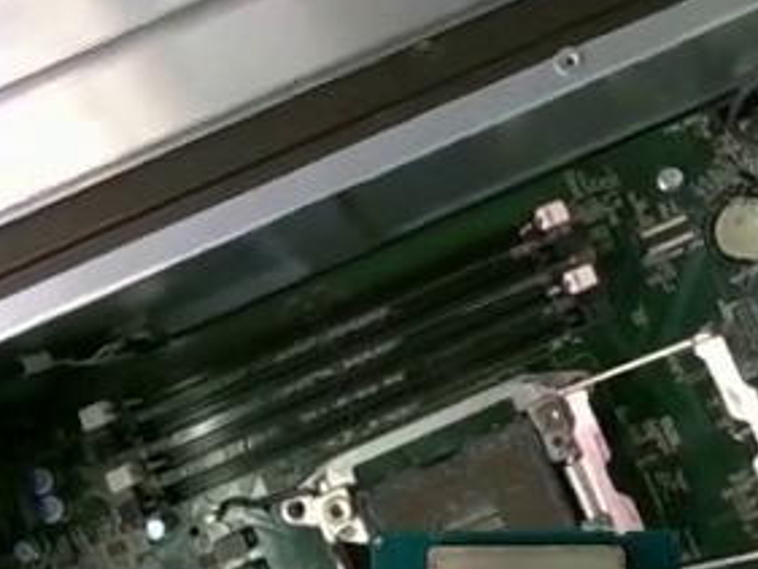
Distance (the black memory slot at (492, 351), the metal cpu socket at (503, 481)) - 3.9 centimetres
